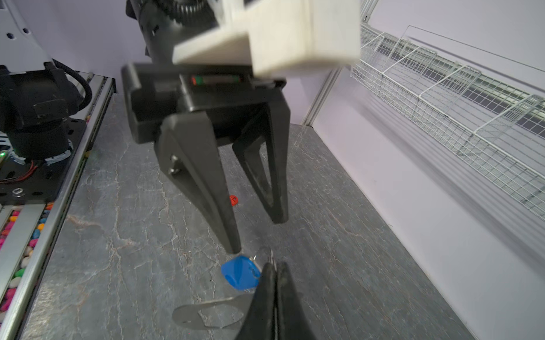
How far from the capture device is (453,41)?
1.507 feet

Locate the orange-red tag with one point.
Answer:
[232, 200]

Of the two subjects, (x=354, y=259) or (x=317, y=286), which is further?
(x=354, y=259)

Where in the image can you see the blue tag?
(240,275)

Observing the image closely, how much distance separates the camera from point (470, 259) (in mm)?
456

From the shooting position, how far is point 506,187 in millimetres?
324

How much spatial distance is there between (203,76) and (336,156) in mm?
727

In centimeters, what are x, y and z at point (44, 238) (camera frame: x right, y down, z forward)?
(-30.9, 8.6, 27.3)

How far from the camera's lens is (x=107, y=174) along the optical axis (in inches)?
14.41

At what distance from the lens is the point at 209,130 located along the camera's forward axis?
0.107m

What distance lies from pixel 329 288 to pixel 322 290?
0.018 m

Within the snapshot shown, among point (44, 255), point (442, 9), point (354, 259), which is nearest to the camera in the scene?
point (44, 255)

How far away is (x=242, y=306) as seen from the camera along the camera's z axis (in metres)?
0.302

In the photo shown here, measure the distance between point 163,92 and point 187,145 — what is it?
31 mm

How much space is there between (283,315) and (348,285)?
398 millimetres

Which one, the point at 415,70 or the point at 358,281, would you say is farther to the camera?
the point at 415,70

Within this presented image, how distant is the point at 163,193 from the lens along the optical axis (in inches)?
15.04

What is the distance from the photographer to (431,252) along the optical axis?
1.694 feet

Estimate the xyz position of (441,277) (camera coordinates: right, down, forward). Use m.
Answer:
(0.419, 0.249, 0.493)
